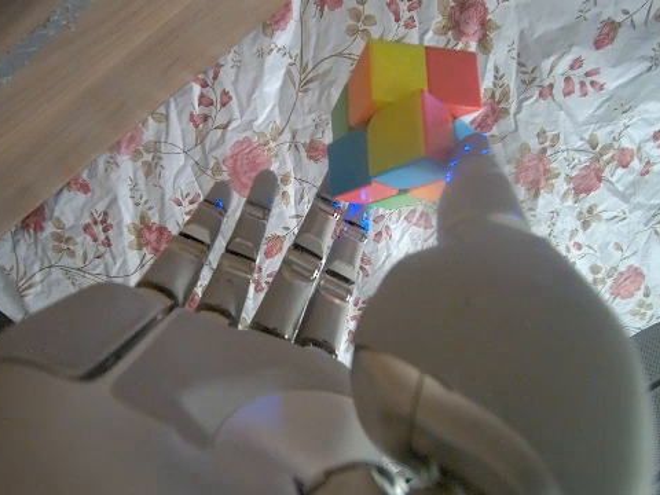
Tell me how far into the scene pixel x=483, y=172 sits, measured from the camera. (Unit: m) Round it.
roughly 0.10 meters
Tell me how far into the scene pixel x=303, y=248 sits, measured from the camera. (Unit: m) Round it.
roughly 0.14 meters
Tell me how far into the scene pixel x=228, y=230 sits, measured from the camera. (Unit: m) Round it.
roughly 0.50 meters
